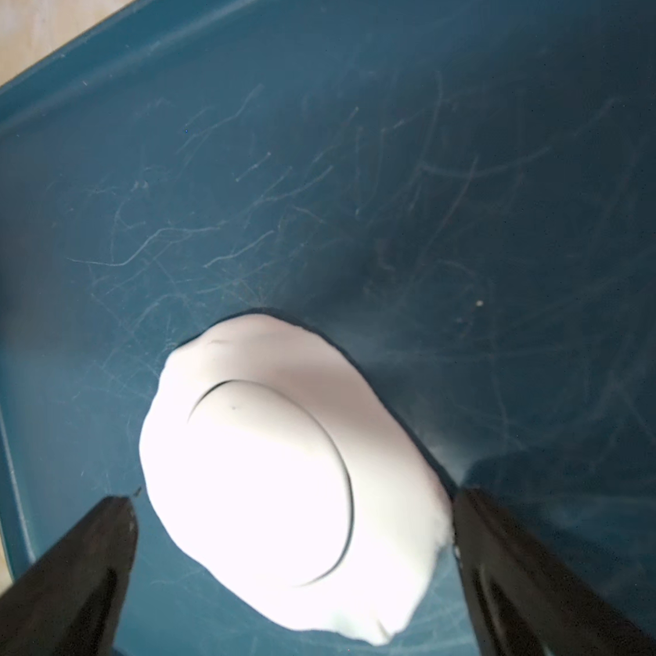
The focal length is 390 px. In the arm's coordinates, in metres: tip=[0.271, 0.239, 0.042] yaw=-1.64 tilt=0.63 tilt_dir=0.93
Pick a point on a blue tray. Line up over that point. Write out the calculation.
Blue tray: pixel (511, 168)
Spot straight below the gripper: (329, 479)
Gap right in the picture ≈ 0.041 m
Gap up in the picture ≈ 0.078 m
Picture right, in the arm's axes = (cos(yaw), sin(yaw)) = (cos(-1.64), sin(-1.64)) = (-0.069, -0.998)
Picture up, in the arm's axes = (-sin(yaw), cos(yaw)) = (0.998, -0.069)
Move = gap right × picture right + gap up × picture up = 0.041 × (-0.069, -0.998) + 0.078 × (0.998, -0.069) = (0.075, -0.046) m
Goal = tip + move = (0.271, 0.239) + (0.075, -0.046) = (0.346, 0.193) m
Distance to move = √(0.075² + (-0.046)²) = 0.088 m
Lined up before the move (within 0.02 m)? 0.088 ≥ 0.02, so no
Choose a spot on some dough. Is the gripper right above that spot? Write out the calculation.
Dough: pixel (298, 494)
Spot straight below the gripper: (329, 479)
Gap right in the picture ≈ -0.009 m
Gap up in the picture ≈ -0.008 m
Picture right, in the arm's axes = (cos(yaw), sin(yaw)) = (cos(-1.64), sin(-1.64)) = (-0.069, -0.998)
Picture up, in the arm's axes = (-sin(yaw), cos(yaw)) = (0.998, -0.069)
Move = gap right × picture right + gap up × picture up = -0.009 × (-0.069, -0.998) + (-0.008) × (0.998, -0.069) = (-0.007, 0.010) m
Goal = tip + move = (0.271, 0.239) + (-0.007, 0.010) = (0.264, 0.249) m
Distance to move = √((-0.007)² + 0.010²) = 0.012 m
Lined up (within 0.02 m)? 0.012 < 0.02, so yes
